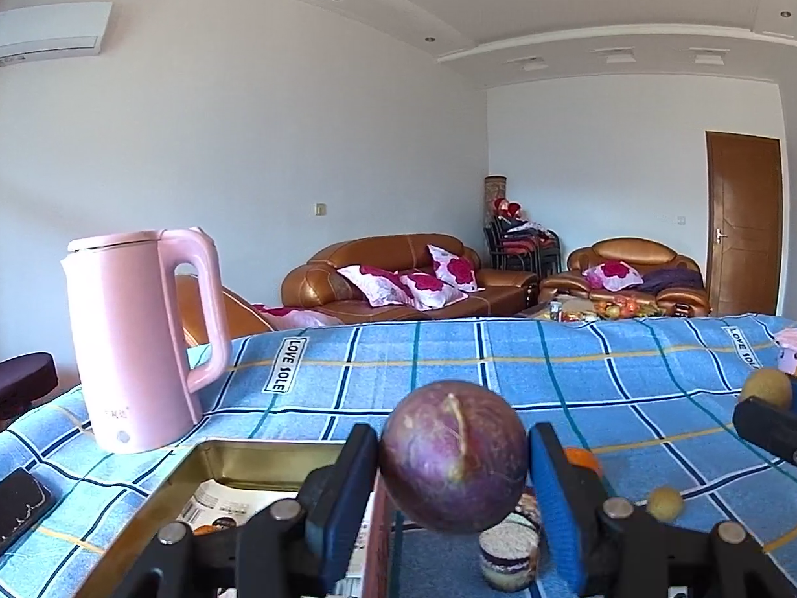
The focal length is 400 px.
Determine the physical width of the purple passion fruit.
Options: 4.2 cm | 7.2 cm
4.2 cm
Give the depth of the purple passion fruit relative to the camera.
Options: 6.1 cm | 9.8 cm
9.8 cm
